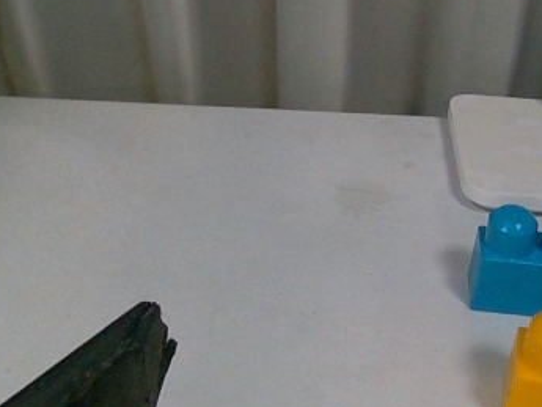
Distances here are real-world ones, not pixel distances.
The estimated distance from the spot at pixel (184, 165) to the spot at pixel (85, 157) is 79 millimeters.
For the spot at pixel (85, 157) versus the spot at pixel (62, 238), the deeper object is the spot at pixel (85, 157).
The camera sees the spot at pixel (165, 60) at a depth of 628 millimeters.
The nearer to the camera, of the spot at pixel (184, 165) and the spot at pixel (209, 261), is the spot at pixel (209, 261).
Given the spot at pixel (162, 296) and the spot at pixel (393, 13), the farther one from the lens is the spot at pixel (393, 13).
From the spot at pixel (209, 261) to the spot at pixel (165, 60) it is 294 millimeters.
